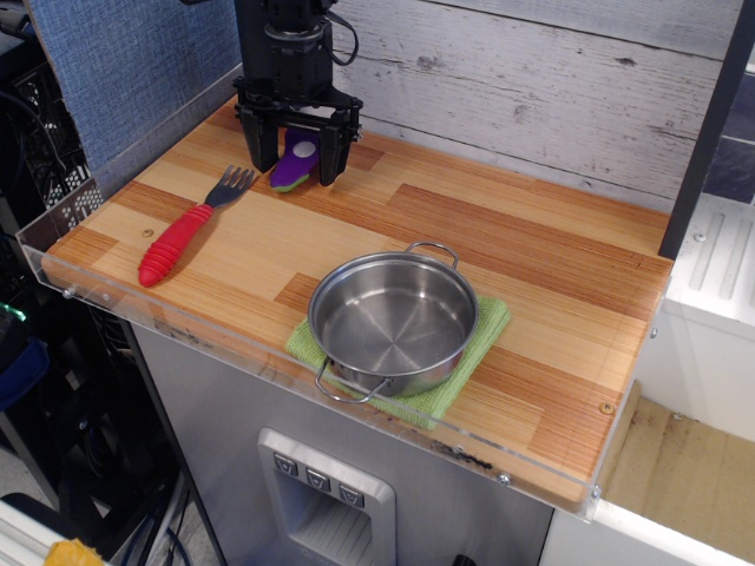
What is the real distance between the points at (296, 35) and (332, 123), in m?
0.064
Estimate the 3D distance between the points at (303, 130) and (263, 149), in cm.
4.1
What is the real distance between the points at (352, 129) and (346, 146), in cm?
2.7
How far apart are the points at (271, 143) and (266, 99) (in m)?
0.035
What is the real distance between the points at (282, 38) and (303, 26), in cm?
1.6
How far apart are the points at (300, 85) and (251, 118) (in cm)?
5.1
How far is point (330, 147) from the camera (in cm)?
51.5
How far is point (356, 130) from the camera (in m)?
0.513
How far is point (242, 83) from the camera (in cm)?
52.6
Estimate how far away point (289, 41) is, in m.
0.473
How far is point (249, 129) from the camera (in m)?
0.533
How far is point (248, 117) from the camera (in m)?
0.527
